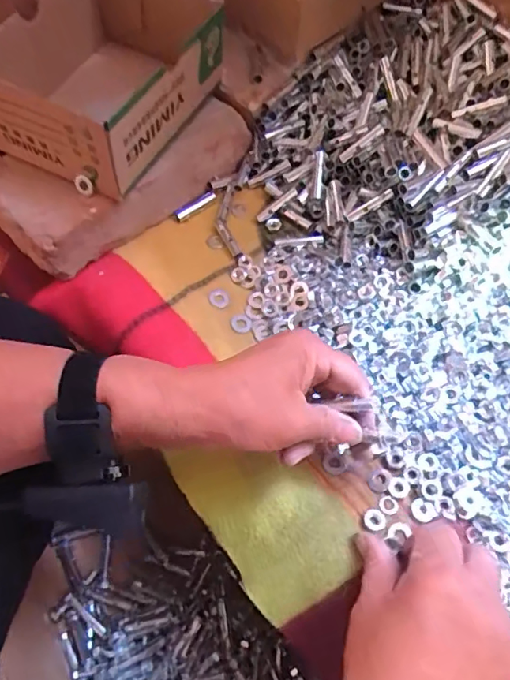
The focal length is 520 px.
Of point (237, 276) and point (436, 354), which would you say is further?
point (237, 276)

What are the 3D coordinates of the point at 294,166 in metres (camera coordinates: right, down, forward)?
(0.037, -0.166, 0.500)

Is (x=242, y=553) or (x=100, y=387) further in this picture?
(x=242, y=553)

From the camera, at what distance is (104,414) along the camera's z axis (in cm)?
28.4

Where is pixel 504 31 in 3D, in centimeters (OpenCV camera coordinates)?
(23.4, -28.9, 49.7)

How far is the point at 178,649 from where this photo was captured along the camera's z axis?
474 mm

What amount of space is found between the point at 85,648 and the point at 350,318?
412 millimetres

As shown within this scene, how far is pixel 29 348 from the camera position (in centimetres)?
30.5

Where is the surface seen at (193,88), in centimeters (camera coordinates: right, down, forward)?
(-5.3, -21.9, 45.2)

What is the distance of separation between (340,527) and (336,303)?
17.2 cm

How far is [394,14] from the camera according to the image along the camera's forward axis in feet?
1.76

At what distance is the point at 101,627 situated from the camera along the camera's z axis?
511 mm

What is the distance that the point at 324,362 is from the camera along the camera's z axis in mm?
311

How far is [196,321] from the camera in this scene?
0.42 meters

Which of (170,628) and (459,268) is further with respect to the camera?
(170,628)

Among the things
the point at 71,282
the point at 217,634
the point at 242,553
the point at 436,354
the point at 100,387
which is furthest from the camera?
the point at 217,634

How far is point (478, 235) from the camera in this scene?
1.346ft

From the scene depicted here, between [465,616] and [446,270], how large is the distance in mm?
249

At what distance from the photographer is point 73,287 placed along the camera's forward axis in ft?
1.43

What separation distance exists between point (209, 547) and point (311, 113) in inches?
17.68

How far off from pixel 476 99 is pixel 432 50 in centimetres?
8.5

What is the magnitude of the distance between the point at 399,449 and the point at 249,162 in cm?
30.3

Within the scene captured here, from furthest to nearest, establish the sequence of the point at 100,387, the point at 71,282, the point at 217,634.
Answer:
the point at 217,634, the point at 71,282, the point at 100,387
